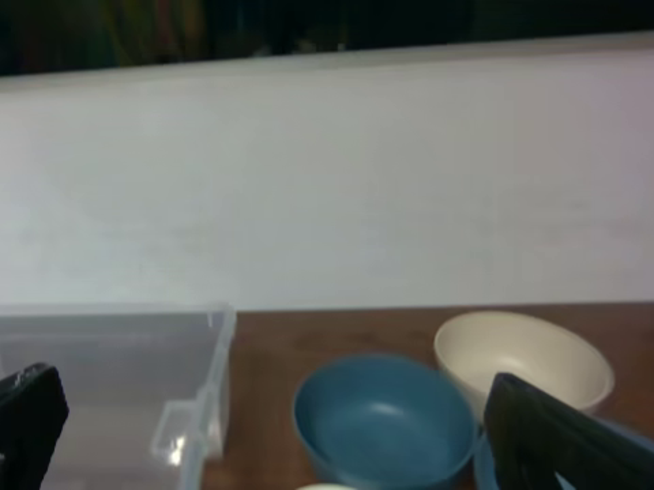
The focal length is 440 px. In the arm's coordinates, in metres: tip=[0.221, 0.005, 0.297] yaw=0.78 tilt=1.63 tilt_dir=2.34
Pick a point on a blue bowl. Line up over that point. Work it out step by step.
Blue bowl: pixel (383, 415)
Where the gripper would land: below the image
Offset right in the image ~ 0.090 m
Offset up in the image ~ 0.307 m
Image right, in the arm's axes = (cos(yaw), sin(yaw)) = (cos(0.78), sin(0.78)) = (0.711, 0.703)
Image up, in the arm's axes = (-sin(yaw), cos(yaw)) = (-0.703, 0.711)
Move = offset right * image right + offset up * image up = 0.090 * (0.711, 0.703) + 0.307 * (-0.703, 0.711) = (-0.152, 0.282) m
New position = tip + move = (0.221, 0.005) + (-0.152, 0.282) = (0.069, 0.287) m
Length of the move = sqrt((-0.152)**2 + 0.282**2) = 0.320 m
Already lined up (within 0.02 m)? 0.320 >= 0.02, so no
